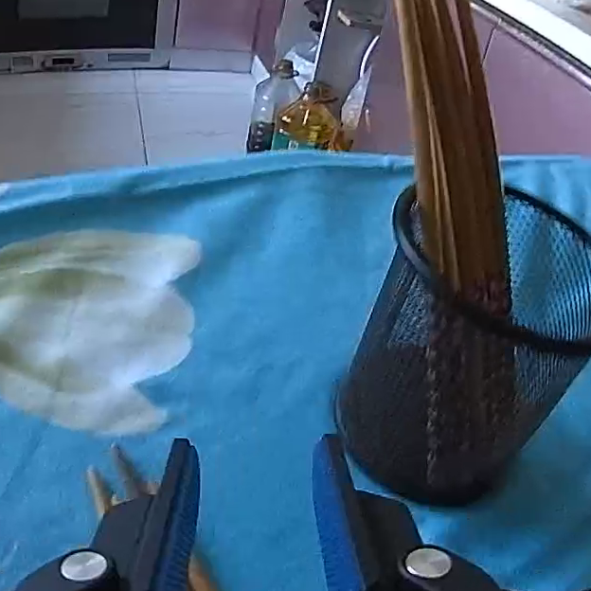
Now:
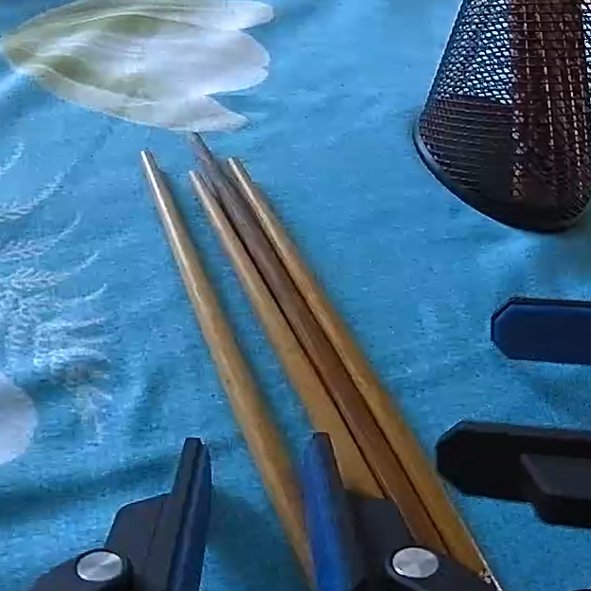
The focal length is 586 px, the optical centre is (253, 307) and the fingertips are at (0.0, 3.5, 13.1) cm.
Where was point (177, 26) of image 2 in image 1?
[104, 282]
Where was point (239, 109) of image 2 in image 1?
[161, 401]
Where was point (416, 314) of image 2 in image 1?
out of view
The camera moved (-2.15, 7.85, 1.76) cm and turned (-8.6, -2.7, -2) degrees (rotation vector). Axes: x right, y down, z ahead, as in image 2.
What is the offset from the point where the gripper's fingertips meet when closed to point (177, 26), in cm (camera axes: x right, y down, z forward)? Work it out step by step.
In image 1: (104, 282)
Lens distortion: too large to triangulate
Estimated depth ≈ 25.4 cm
Right of the camera ≈ -3.6 cm
Down from the camera ≈ -13.3 cm
From the fingertips = (right, down, depth) - fingertips = (-3.6, -13.3, 25.4) - (0.0, 3.5, 13.1) = (-3.6, -16.8, 12.3) cm
Between the fingers? no
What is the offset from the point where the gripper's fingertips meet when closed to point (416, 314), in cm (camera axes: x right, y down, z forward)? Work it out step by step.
In image 1: out of view, so can't triangulate
Estimated depth ≈ 16.9 cm
Right of the camera = (x - centre x) * depth / focal length = (416 - 253) * 16.9 / 586 = 4.7 cm
Down from the camera = (y - centre y) * depth / focal length = (314 - 307) * 16.9 / 586 = 0.2 cm
From the fingertips = (right, down, depth) - fingertips = (4.7, 0.2, 16.9) - (0.0, 3.5, 13.1) = (4.7, -3.3, 3.8) cm
Between the fingers? no
